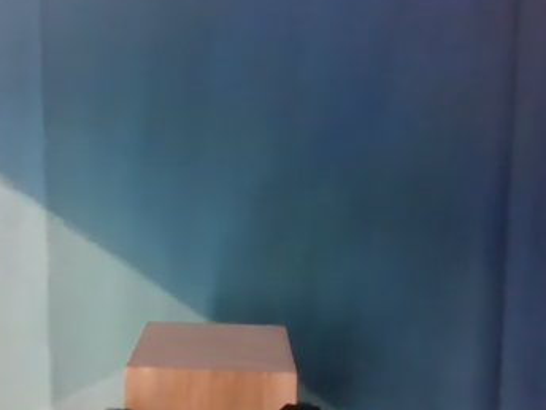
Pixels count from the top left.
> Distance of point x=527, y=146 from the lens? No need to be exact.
Roughly 32 centimetres.
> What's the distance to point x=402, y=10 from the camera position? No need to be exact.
31 centimetres.
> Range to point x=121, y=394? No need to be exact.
I'd say 32 centimetres.
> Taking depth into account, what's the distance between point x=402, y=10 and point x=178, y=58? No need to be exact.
Best guess: 10 centimetres.
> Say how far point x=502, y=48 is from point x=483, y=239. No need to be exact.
Around 8 centimetres, point to point.
